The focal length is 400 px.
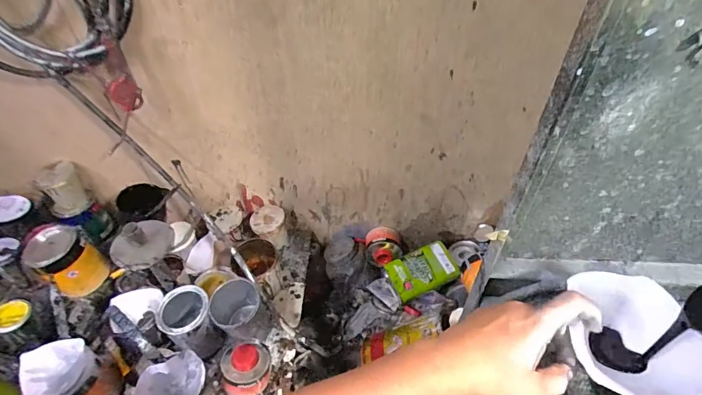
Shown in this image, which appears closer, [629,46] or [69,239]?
[629,46]

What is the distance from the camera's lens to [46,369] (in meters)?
0.75

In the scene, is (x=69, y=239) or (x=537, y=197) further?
(x=69, y=239)

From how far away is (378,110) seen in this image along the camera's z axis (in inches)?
33.61

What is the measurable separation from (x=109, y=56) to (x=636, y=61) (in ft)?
2.78

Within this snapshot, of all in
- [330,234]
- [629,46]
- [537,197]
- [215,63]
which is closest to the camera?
[629,46]

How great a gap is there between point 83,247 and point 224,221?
31.5cm

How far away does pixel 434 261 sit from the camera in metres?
1.06

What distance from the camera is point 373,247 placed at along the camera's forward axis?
3.692 ft

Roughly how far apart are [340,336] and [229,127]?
679 mm

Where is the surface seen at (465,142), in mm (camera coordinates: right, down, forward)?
(263, -127, 905)

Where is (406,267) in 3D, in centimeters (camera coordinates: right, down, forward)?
(14.9, 18.8, 106.8)

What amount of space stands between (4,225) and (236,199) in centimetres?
51.2

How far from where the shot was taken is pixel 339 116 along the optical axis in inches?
34.53

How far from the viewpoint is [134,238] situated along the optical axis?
742 millimetres

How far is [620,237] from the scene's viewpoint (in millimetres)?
434

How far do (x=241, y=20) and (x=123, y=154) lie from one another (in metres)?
0.51

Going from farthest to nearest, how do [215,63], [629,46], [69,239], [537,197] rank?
[69,239]
[215,63]
[537,197]
[629,46]

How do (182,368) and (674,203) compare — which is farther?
(182,368)

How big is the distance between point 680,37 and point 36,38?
0.99 m

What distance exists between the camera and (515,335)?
34.6 cm

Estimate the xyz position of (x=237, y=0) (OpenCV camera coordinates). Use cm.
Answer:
(-20.3, -35.3, 70.9)

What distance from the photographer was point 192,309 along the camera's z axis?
90.5cm
